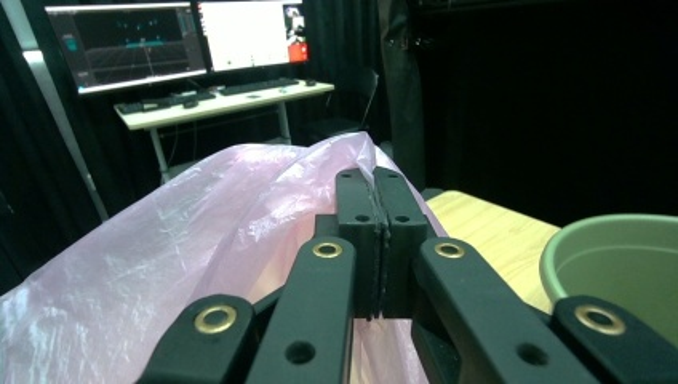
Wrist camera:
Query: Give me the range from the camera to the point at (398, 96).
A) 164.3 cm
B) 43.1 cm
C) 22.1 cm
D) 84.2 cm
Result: A
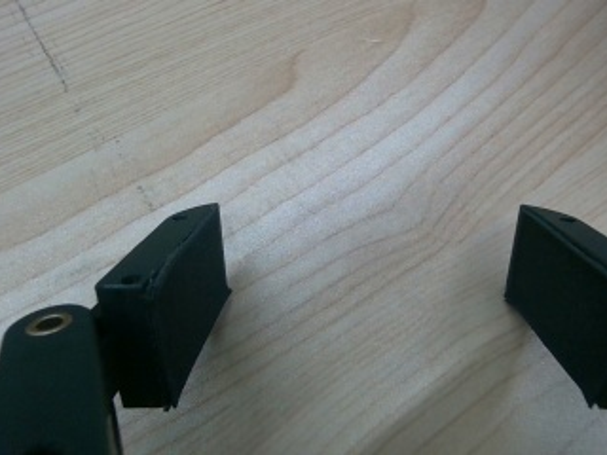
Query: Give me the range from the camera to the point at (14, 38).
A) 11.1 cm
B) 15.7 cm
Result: B
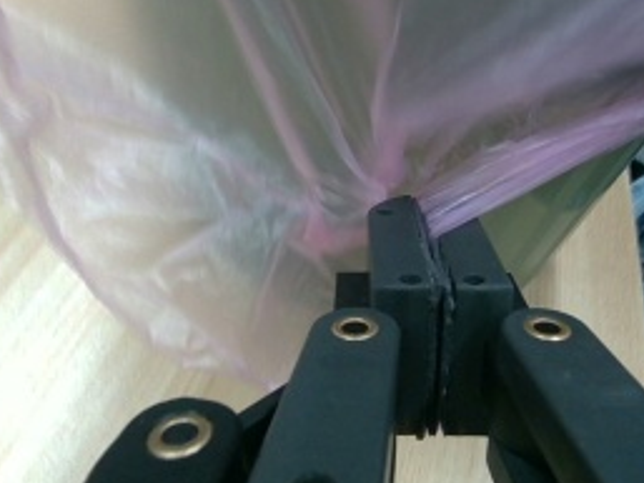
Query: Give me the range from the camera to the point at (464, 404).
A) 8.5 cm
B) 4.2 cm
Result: A
